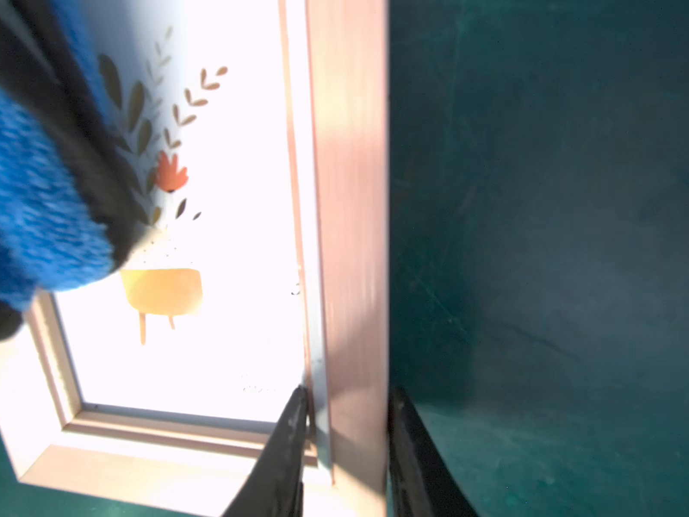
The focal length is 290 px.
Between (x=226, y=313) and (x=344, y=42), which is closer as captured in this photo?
(x=344, y=42)

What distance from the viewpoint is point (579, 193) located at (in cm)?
8.2

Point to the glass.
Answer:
[238, 222]

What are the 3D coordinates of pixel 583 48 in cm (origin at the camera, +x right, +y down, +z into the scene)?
(6.0, -4.9, 7.4)

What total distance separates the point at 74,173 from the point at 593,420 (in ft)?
0.549

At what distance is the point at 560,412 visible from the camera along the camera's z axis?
0.098m

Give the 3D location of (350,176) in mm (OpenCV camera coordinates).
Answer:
(1, -18, 70)

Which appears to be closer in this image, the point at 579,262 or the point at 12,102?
the point at 12,102

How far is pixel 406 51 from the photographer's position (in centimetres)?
7.9

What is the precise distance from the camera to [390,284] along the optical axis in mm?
95

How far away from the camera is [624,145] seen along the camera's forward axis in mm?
78

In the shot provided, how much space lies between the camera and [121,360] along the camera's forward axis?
0.107m

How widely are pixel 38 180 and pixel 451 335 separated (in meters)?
0.120

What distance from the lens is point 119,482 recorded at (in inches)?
4.37

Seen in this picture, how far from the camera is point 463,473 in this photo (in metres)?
0.109

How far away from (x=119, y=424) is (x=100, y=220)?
8.1cm

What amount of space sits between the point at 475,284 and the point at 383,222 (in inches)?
1.61
